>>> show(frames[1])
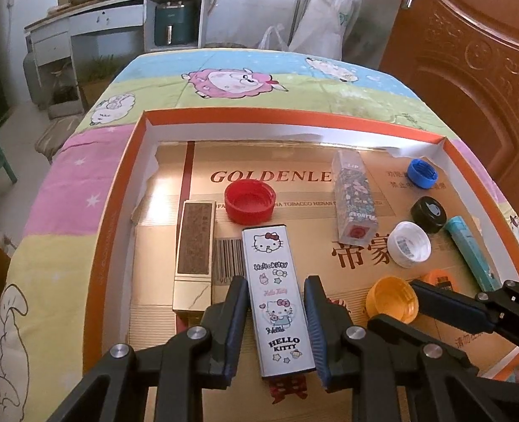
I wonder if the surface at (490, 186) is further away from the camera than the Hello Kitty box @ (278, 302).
yep
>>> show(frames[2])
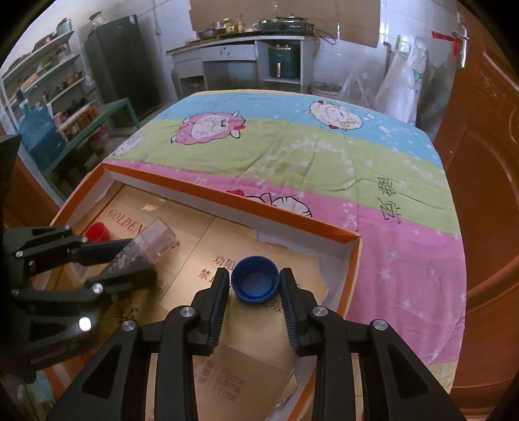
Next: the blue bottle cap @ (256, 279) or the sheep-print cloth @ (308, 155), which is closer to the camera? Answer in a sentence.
Pretty sure it's the blue bottle cap.
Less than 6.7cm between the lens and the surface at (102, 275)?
nope
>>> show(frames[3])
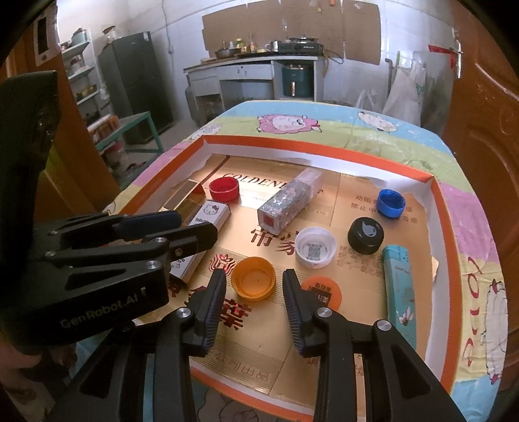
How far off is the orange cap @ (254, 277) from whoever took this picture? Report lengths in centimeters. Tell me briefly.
Roughly 13.6cm.
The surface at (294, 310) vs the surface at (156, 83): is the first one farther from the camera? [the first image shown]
nope
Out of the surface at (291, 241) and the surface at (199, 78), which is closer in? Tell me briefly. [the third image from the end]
Closer: the surface at (291, 241)
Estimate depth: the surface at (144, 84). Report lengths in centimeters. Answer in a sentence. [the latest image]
The surface at (144, 84) sits about 172.1cm away.
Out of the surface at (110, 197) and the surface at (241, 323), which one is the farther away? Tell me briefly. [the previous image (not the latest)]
The surface at (110, 197).
